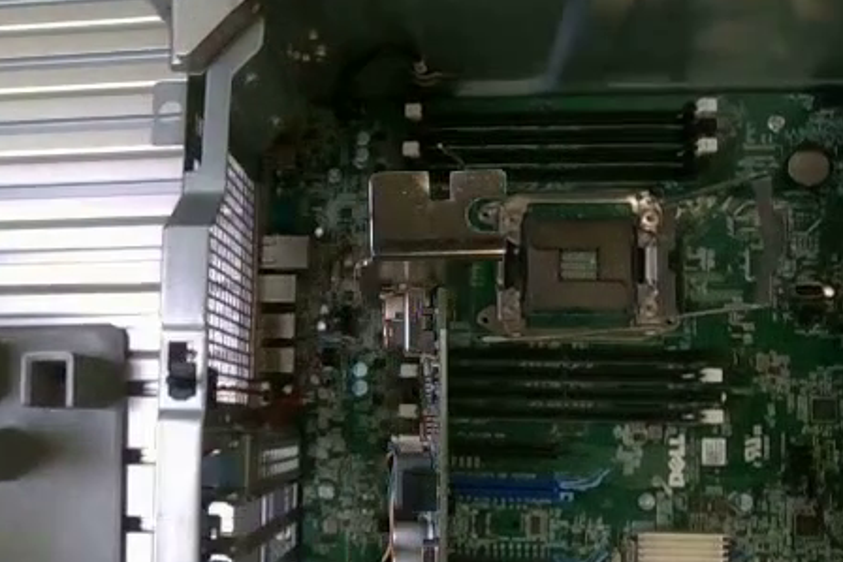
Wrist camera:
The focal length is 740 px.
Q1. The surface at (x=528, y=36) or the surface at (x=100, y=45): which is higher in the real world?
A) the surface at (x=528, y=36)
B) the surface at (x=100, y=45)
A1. A) the surface at (x=528, y=36)

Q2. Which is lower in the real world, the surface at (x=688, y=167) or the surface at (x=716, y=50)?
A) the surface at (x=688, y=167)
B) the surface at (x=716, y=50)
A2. A) the surface at (x=688, y=167)

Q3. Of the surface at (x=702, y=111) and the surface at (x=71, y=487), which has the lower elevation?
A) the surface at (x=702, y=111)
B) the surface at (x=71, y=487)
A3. B) the surface at (x=71, y=487)

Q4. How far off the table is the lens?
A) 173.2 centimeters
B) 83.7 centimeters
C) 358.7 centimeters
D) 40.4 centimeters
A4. D) 40.4 centimeters

